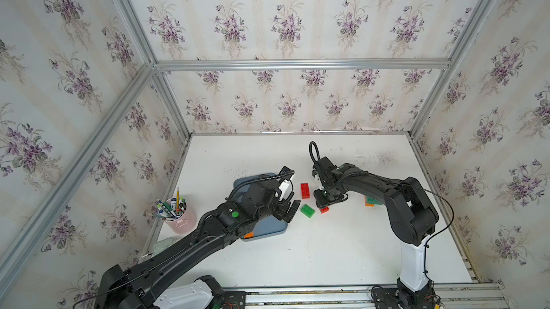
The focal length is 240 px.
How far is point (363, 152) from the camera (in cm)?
116.4
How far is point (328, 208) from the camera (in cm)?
95.2
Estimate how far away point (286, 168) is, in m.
0.669
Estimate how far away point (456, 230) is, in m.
0.959
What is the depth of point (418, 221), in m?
0.526
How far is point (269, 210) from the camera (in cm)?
63.0
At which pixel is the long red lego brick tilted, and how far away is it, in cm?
(305, 189), 100.7 cm
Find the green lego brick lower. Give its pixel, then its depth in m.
(306, 210), 0.944 m
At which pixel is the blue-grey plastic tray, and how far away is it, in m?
(268, 225), 0.911 m
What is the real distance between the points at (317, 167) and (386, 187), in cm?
27.7
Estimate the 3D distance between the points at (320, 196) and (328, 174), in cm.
16.3
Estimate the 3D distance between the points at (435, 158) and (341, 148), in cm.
43.8
